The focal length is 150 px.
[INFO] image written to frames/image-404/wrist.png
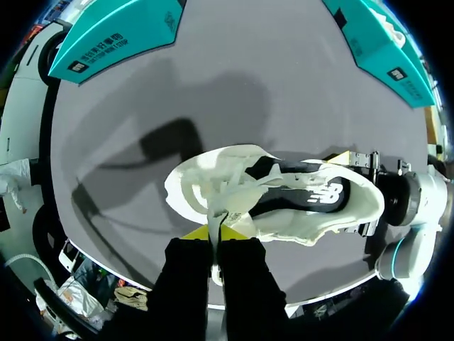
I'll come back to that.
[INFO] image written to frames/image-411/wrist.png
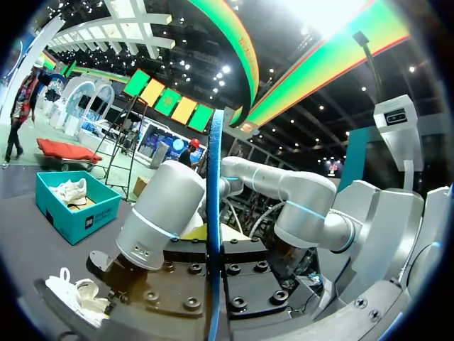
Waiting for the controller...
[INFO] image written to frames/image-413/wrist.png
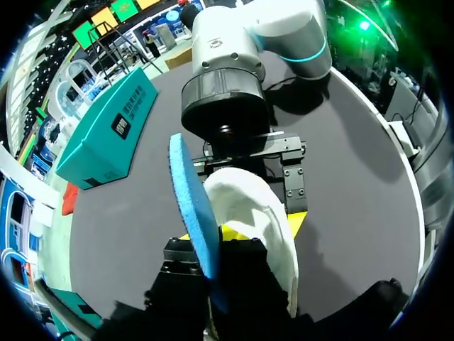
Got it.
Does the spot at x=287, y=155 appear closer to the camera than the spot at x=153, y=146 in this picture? yes
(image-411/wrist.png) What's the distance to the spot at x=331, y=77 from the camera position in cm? around 245.1 centimeters
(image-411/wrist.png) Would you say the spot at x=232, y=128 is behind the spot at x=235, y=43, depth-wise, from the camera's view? yes
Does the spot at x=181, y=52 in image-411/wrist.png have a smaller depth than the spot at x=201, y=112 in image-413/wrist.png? no
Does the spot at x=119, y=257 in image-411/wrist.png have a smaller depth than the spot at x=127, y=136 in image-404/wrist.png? yes
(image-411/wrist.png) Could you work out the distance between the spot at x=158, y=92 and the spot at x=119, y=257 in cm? around 731.1 centimeters
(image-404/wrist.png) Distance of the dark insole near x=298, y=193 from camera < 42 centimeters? yes
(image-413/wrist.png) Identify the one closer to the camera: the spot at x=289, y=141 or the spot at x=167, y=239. the spot at x=289, y=141
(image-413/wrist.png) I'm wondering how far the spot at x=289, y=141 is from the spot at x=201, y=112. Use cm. around 8.6 centimeters
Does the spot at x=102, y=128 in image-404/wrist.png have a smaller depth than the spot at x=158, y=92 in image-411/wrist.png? yes
